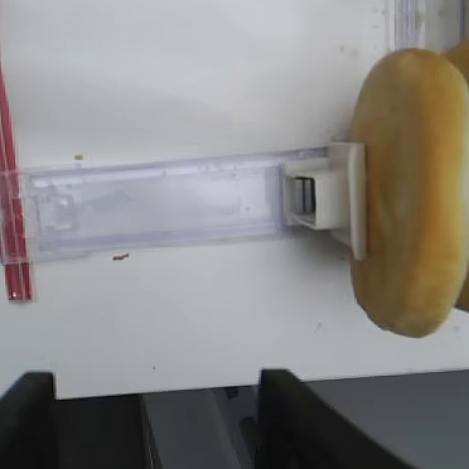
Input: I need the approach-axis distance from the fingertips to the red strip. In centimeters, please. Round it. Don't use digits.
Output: fifteen centimetres
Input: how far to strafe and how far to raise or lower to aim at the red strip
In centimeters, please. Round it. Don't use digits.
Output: six centimetres to the left, three centimetres up
